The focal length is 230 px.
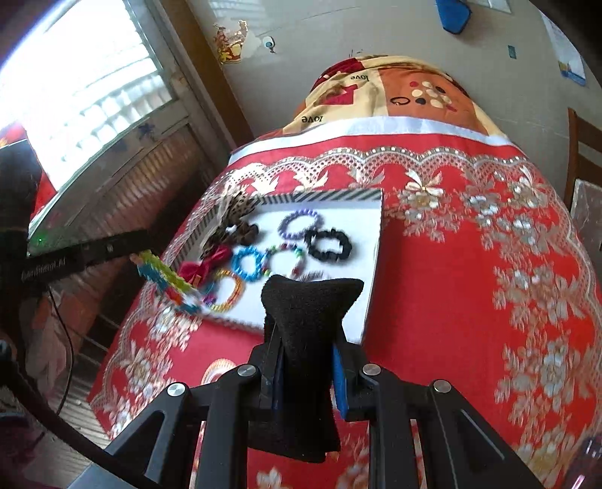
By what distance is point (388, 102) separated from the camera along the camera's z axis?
16.57 inches

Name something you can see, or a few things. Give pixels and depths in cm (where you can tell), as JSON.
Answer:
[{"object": "black velvet jewelry stand", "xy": [301, 361], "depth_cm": 9.3}, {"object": "colourful beaded bracelet", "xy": [169, 282]}, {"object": "tray", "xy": [376, 263]}]

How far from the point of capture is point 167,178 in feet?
1.906

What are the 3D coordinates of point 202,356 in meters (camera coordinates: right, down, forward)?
(-0.133, 0.119, 0.271)

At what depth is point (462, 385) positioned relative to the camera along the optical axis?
159mm

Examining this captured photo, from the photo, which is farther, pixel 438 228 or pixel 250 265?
pixel 250 265

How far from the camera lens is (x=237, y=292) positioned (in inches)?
12.43

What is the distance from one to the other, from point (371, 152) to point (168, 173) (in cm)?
57.5

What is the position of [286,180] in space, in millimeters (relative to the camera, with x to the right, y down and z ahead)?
(-33, -177, 450)

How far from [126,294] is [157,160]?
393 millimetres

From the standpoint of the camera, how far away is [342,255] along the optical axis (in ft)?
0.948

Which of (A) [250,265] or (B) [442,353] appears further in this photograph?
(A) [250,265]

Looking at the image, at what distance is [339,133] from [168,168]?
50.9 centimetres

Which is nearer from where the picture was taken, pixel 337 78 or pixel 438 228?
pixel 438 228

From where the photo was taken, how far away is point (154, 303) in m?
0.373

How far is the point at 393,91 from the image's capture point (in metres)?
0.438

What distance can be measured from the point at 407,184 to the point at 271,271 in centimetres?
27.0

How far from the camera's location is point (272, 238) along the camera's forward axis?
36.7cm
